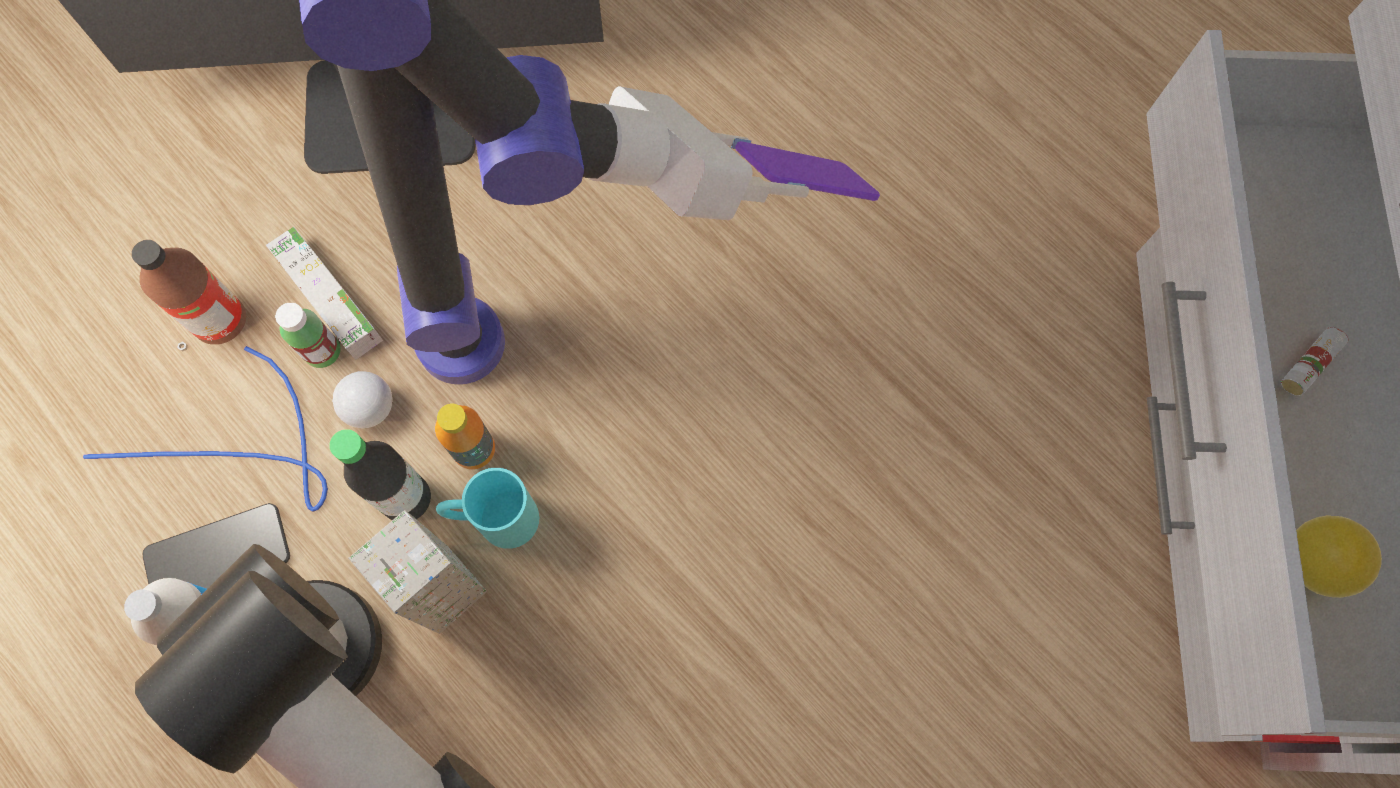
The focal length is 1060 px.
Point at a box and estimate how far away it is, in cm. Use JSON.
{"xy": [324, 293], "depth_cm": 128.0}
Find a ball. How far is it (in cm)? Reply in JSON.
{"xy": [362, 399], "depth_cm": 121.3}
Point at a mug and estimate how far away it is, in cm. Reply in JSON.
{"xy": [496, 508], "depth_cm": 123.6}
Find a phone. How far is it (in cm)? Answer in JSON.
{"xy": [806, 171], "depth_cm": 106.6}
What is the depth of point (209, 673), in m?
0.807
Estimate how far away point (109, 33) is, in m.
1.206
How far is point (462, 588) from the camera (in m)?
1.121
